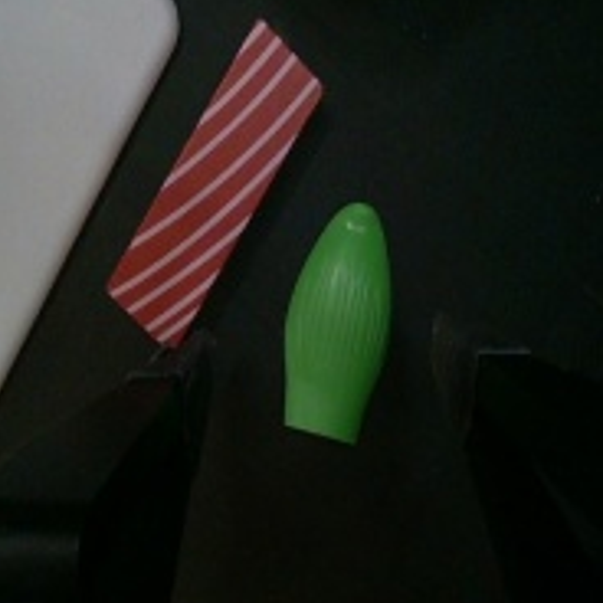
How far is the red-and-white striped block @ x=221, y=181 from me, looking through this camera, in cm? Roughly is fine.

~16cm

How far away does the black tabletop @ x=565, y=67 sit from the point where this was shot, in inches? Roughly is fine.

~7in

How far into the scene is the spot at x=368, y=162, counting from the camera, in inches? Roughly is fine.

~7in

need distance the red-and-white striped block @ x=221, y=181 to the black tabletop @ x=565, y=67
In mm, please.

~116mm

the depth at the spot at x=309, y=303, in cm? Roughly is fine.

~16cm

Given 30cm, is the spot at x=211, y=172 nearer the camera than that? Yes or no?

Yes

